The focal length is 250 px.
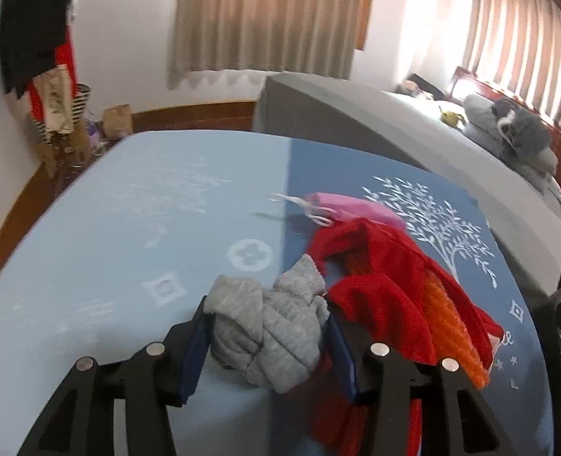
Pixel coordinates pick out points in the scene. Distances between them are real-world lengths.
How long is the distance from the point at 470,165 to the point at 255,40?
169.8 centimetres

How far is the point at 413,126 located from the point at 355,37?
1.59 m

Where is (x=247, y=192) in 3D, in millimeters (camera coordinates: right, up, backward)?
(-33, 35, -248)

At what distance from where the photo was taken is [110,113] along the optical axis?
140.7cm

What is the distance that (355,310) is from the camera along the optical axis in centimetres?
11.0

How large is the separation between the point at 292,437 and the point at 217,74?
2.10 metres

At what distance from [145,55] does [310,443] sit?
81.99 inches

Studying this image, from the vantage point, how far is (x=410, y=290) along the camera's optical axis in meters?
0.13

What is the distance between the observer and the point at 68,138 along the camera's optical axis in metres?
0.94

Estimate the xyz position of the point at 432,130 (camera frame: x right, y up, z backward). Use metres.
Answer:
(0.704, 0.458, -0.935)

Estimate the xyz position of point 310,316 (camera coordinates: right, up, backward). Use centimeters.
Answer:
(1.2, -3.5, -9.5)

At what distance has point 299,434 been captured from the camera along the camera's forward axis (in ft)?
0.32

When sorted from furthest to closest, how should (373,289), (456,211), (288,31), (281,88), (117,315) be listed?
(288,31), (281,88), (456,211), (117,315), (373,289)

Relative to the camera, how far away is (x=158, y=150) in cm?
30.3

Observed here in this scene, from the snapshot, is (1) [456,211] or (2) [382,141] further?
(2) [382,141]

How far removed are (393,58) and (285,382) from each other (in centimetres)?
305.9

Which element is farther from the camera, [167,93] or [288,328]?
[167,93]

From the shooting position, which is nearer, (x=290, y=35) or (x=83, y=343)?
(x=83, y=343)

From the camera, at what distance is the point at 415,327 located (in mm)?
94

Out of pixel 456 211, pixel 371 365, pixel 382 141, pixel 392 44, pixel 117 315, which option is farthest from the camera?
pixel 392 44

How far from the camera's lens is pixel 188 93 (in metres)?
1.67

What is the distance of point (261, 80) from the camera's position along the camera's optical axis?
1819mm

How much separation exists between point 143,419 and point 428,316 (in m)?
0.14
